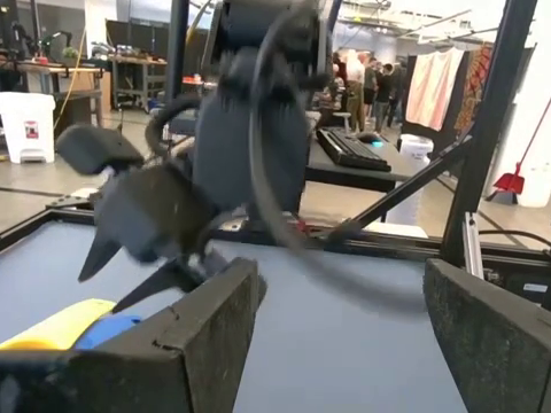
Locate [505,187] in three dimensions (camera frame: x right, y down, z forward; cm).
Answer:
(246.5, -20.5, 376.1)

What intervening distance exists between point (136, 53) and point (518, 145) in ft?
15.53

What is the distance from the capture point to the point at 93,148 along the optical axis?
269 millimetres

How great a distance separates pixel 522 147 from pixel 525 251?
11.910 ft

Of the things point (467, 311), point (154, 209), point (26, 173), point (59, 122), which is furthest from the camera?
point (59, 122)

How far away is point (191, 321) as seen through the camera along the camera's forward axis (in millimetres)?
69

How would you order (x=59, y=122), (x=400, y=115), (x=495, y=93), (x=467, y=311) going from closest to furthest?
1. (x=467, y=311)
2. (x=495, y=93)
3. (x=59, y=122)
4. (x=400, y=115)

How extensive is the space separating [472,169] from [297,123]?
0.53 metres

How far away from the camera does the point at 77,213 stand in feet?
2.24

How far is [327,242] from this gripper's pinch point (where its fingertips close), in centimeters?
57.0

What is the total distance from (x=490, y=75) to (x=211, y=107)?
21.48 inches

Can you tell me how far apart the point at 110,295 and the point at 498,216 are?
3865mm

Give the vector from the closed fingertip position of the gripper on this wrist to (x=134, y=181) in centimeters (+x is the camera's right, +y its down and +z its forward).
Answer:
(-10.3, -3.5, 12.0)

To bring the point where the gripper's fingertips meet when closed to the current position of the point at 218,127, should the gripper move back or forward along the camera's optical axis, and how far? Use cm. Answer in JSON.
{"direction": "forward", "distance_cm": 9.3}

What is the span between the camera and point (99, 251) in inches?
11.55

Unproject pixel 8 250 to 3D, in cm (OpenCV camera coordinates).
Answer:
(-38.5, 6.4, 57.0)

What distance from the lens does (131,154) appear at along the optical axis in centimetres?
28.7

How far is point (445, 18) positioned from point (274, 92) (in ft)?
16.70

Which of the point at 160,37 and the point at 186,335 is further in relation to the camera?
the point at 160,37

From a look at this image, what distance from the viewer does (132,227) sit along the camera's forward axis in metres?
0.23

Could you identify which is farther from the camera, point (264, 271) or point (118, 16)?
point (118, 16)

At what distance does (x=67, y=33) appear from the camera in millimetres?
4526

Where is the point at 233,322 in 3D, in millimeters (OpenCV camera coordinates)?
(-9, 26, 82)

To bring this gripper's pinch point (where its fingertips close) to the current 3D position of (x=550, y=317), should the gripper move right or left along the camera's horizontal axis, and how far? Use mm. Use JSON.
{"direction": "right", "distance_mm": 32}

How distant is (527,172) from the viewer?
367.0 cm

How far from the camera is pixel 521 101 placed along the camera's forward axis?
349.3 cm

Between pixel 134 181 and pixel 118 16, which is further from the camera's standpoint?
pixel 118 16
